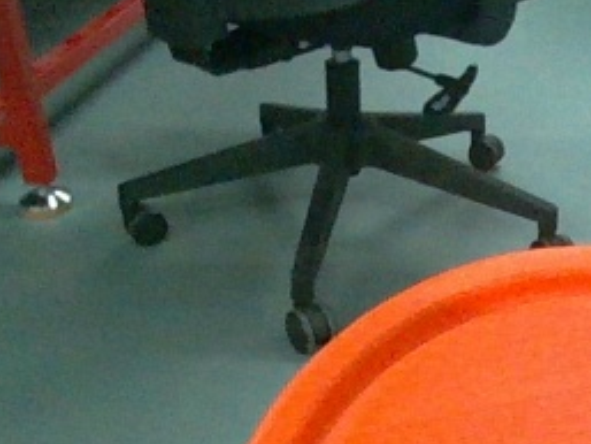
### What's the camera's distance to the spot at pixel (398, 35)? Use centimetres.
107.7 cm

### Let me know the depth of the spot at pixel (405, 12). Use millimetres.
1059 mm

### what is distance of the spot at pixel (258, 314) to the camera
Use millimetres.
1227 mm

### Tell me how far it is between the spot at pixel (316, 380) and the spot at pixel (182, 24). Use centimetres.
107.5 cm

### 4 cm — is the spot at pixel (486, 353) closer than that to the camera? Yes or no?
No

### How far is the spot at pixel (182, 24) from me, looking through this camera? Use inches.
43.7 in

